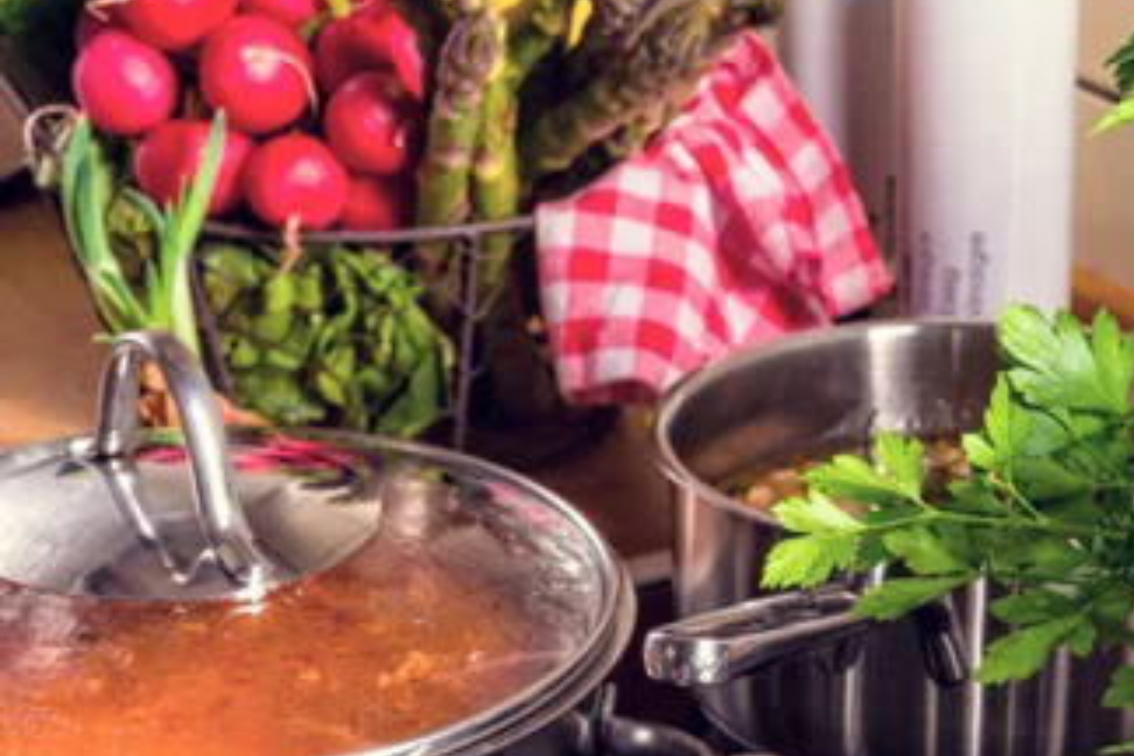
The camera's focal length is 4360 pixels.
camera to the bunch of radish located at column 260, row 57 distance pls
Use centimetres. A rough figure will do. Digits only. 148
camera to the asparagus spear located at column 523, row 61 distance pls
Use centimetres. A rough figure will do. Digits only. 151
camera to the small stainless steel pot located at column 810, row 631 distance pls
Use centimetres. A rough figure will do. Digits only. 125
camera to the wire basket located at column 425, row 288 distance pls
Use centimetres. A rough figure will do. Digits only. 150
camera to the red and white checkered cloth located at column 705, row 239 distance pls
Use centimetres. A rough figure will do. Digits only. 149
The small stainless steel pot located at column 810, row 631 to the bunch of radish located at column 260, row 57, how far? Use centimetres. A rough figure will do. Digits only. 36
